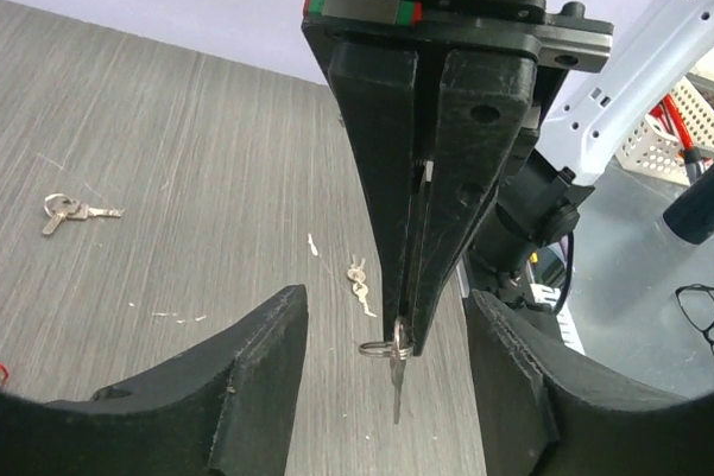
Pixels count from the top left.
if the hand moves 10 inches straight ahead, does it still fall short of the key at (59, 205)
No
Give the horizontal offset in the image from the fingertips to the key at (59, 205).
Left: 10.7 inches
